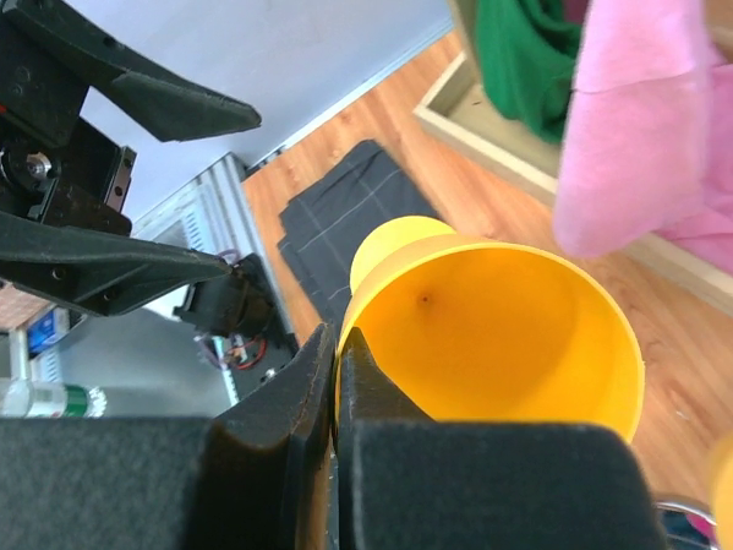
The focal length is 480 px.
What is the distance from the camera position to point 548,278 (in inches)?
5.95

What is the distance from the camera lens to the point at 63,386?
2.376 ft

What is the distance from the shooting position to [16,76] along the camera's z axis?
220mm

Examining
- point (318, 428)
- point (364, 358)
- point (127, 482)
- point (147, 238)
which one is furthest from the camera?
point (147, 238)

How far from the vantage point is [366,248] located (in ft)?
0.916

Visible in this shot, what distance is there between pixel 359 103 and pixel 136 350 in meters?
0.542

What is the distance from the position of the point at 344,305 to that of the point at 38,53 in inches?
16.66

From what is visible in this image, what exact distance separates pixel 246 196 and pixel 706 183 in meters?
0.620

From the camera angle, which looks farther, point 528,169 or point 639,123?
point 528,169

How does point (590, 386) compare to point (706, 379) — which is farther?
point (706, 379)

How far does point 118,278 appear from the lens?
230mm

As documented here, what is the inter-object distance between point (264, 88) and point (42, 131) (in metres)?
0.560

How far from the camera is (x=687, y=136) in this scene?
0.262 m

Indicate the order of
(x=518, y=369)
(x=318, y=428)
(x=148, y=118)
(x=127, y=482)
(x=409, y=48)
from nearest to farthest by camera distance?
(x=127, y=482)
(x=318, y=428)
(x=518, y=369)
(x=148, y=118)
(x=409, y=48)

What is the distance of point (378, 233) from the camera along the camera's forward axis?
279 millimetres

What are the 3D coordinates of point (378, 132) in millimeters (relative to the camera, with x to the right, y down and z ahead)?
(18, -210, 704)

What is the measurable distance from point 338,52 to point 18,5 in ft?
1.925

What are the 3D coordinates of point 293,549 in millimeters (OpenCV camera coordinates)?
(-10, 37, 64)

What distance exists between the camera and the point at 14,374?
2.943 ft

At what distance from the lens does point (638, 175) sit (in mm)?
291

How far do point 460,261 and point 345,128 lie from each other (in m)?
0.595

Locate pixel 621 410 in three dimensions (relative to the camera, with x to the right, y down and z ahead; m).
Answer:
(0.070, 0.037, 0.130)
